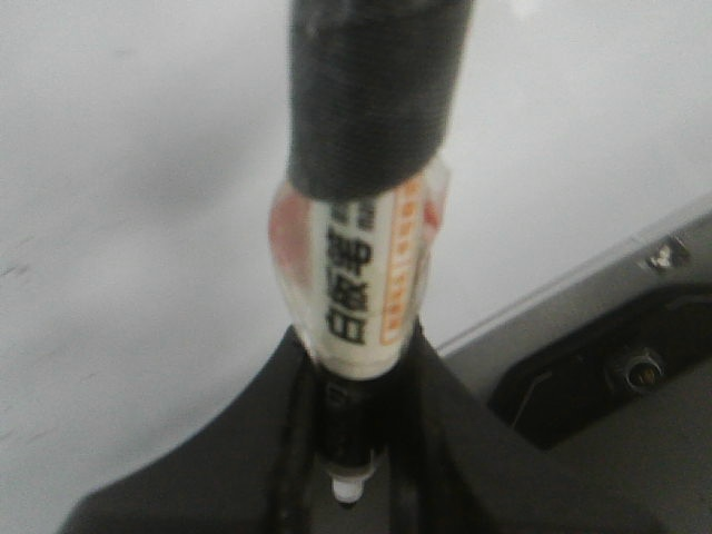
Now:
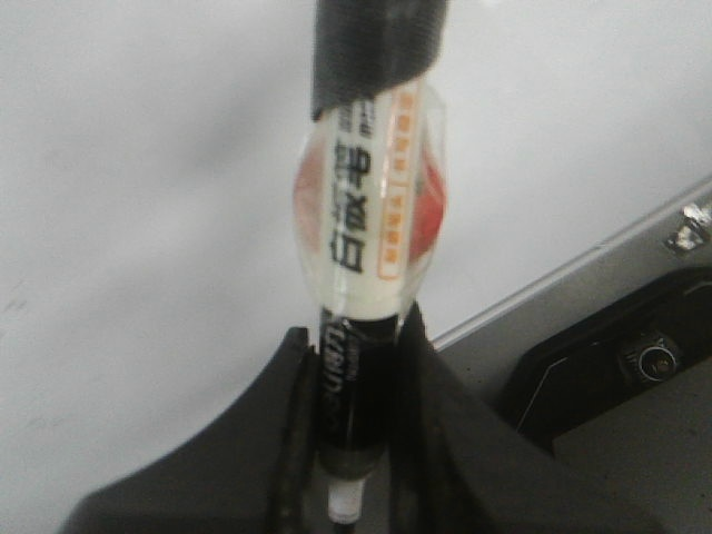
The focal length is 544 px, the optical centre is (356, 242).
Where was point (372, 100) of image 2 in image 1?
moved
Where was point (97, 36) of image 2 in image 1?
out of view
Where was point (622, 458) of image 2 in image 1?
[616, 471]
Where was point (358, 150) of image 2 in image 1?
moved
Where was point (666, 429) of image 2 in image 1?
[659, 441]
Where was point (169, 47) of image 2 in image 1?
out of view
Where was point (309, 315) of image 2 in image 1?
hidden
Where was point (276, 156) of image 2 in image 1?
hidden
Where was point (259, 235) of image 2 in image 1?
hidden
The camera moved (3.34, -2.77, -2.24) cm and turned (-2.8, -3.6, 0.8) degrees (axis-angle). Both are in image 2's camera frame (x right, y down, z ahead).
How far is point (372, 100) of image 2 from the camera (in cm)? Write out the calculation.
Match in image 1: it moved, so can't triangulate
Estimated depth: about 8.7 cm
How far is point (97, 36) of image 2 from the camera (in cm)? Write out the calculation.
Match in image 1: out of view, so can't triangulate
Estimated depth: about 15.8 cm
